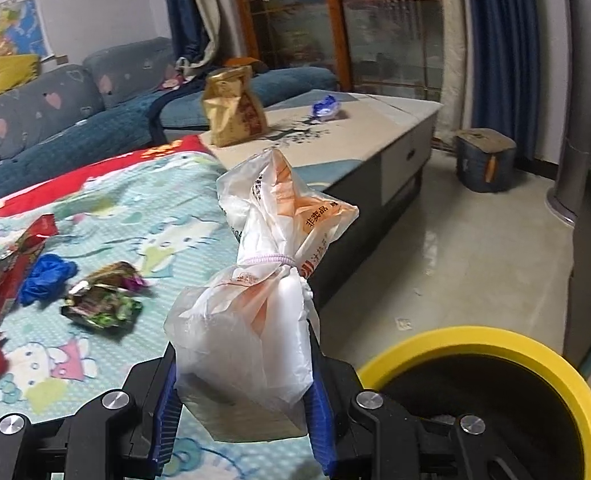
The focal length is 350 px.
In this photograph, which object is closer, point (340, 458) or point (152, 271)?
point (340, 458)

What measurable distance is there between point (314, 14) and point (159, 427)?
8.859 feet

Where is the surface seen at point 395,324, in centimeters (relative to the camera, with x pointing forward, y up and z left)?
(96.8, -23.7, -29.4)

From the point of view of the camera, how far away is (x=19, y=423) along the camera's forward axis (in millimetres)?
53

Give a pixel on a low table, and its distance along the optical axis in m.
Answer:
(352, 129), 1.127 m

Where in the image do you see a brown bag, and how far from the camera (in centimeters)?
(232, 109), 103.9 centimeters

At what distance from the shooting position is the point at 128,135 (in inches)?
78.13

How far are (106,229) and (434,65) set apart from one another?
222.5 centimetres

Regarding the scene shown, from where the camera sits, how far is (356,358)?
2.895 ft

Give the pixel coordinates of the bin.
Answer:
(569, 391)

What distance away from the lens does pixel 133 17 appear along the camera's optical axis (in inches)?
103.77

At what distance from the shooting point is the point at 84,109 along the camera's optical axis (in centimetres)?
224.4

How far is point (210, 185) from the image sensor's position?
18.91 inches

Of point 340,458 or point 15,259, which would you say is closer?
point 340,458

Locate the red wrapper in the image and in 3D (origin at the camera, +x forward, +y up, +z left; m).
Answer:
(9, 283), at (0.129, -0.020, 0.138)

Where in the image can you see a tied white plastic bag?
[260,322]

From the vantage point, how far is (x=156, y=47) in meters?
2.665

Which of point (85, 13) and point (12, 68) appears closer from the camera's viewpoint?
point (12, 68)

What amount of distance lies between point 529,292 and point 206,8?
8.876 ft

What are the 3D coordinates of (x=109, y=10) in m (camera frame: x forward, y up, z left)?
(2.419, 2.186, 1.616)

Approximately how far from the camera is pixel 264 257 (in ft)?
0.520

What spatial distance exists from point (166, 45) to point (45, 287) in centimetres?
318.0
